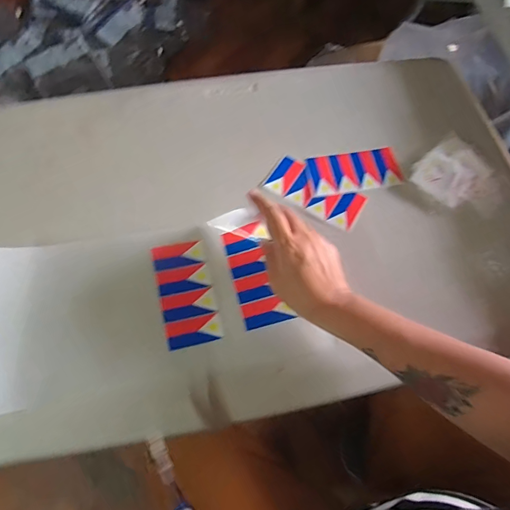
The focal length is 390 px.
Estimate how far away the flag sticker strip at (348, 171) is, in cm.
53.6
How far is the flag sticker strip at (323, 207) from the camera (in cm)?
52.4
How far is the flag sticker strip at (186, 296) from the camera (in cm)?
45.7
